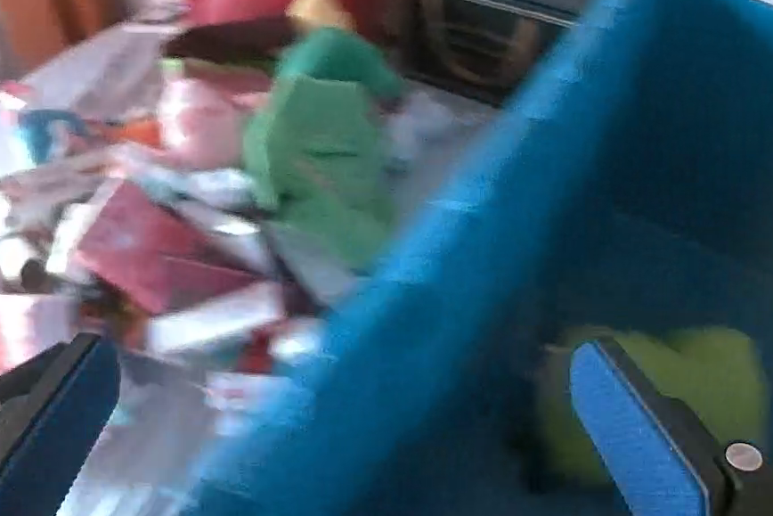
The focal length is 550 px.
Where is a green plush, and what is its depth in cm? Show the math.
Position in the image: (329, 53)
Edge pixels: (288, 49), (395, 72)
Size in the image = sqrt((395 - 288)^2 + (72 - 49)^2) = 109 px
True size: about 12.5 cm
Distance = focal length * true size / size in the image = 550 * 12.5 / 109 = 63.1 cm
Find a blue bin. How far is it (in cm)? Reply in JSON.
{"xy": [705, 159], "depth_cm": 47.6}
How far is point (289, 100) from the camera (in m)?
0.526
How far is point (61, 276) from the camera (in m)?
0.501
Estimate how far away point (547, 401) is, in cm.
37.2
